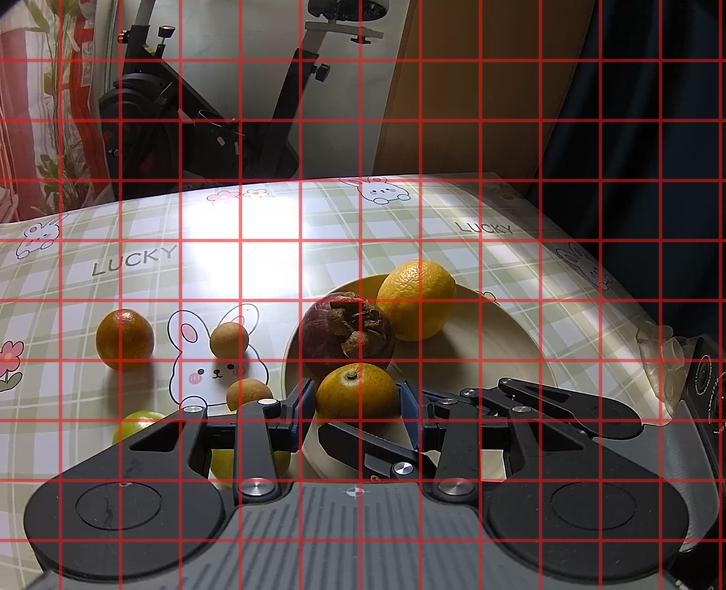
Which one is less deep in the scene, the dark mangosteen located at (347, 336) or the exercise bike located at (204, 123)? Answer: dark mangosteen
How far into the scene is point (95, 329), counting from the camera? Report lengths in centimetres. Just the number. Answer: 21.5
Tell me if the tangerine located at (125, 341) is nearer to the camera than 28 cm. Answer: yes
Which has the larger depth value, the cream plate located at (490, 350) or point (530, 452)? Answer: cream plate located at (490, 350)
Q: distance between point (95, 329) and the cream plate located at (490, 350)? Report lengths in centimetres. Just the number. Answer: 32.3
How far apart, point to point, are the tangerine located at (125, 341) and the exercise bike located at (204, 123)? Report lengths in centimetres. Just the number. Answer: 71.2
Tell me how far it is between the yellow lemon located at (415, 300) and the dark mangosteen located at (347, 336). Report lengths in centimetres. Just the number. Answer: 6.1
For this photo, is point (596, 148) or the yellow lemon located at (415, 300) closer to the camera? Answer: yellow lemon located at (415, 300)
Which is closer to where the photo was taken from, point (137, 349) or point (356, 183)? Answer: point (137, 349)
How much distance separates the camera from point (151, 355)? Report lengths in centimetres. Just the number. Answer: 21.3
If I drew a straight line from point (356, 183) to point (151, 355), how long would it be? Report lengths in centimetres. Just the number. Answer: 33.8
